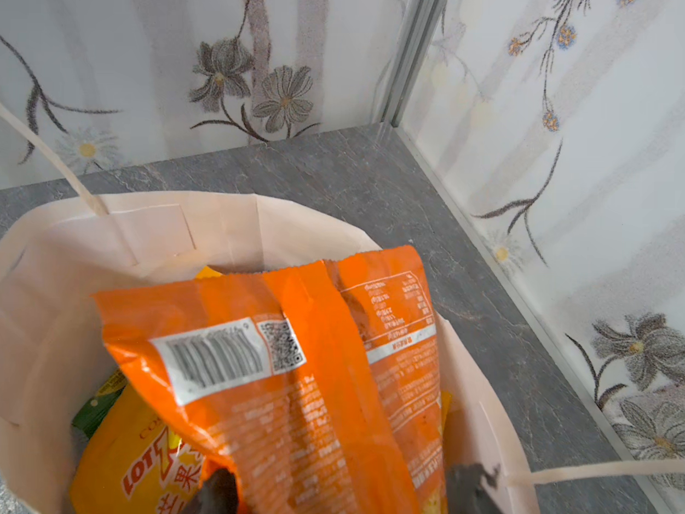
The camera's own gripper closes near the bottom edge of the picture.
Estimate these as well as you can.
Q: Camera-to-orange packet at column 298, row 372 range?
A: 4.4 inches
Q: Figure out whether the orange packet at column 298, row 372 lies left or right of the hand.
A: left
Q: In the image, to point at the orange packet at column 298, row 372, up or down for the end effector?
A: up
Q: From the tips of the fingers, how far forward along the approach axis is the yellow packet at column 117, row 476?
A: 1.8 inches
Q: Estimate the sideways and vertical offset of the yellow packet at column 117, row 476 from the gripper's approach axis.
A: left 3.8 inches / down 2.2 inches
